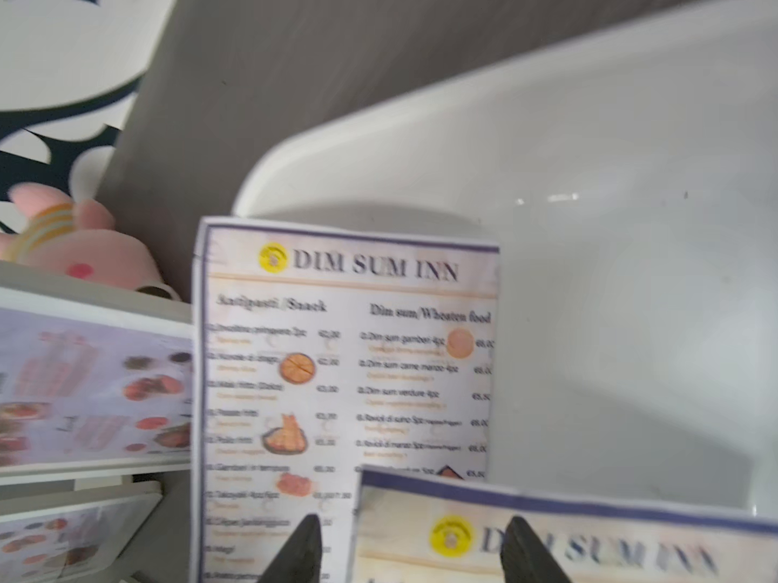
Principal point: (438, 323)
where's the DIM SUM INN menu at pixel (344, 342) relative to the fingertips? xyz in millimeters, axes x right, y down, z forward [-38, -44, 74]
